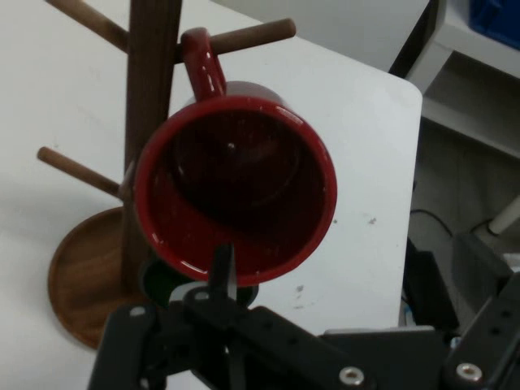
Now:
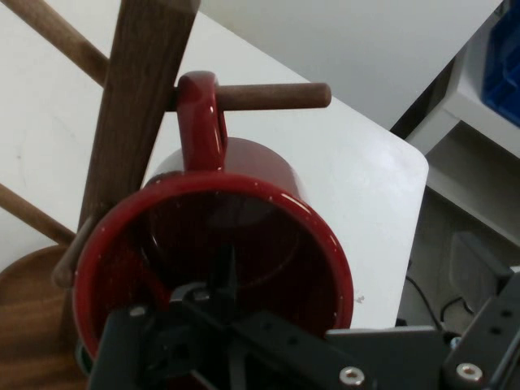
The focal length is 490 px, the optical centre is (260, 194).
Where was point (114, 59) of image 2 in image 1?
[132, 30]
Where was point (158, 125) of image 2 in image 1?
[171, 76]
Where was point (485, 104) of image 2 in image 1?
[474, 30]
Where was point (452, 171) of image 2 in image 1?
[454, 102]
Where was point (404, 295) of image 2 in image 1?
[426, 228]
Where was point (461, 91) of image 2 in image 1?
[448, 21]
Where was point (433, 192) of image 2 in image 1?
[438, 126]
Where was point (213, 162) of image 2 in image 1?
[216, 92]
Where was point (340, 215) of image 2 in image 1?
[344, 152]
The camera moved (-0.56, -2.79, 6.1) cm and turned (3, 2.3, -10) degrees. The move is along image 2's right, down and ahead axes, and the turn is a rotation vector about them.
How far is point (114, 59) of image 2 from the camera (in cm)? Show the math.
Same point in image 1: (132, 30)
Lens distortion: small
With the camera's turn undone = (132, 30) rotated by (-3, -2.3, 10) degrees = (141, 35)
Shift in x = 141 - 114 = 27 px
Pixels from centre = 141 - 260 = -119 px
Depth = (focal length * move right - pixels from centre * move ahead) / shift = (490 * (-0.56) - (-119) * 6.1) / 27 = (-274.4 - (-725.9)) / 27 = 451.5 / 27 = 16.7 cm
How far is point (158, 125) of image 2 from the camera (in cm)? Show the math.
Same point in image 1: (171, 76)
Lens distortion: small
With the camera's turn undone = (171, 76) rotated by (-3, -2.3, 10) degrees = (171, 87)
Shift in y = 87 - 125 = -38 px
Pixels from centre = 87 - 194 = -107 px
Depth = (focal length * move down - pixels from centre * move ahead) / shift = (490 * (-2.79) - (-107) * 6.1) / (-38) = (-1367.1 - (-652.7)) / (-38) = -714.4 / (-38) = 18.8 cm
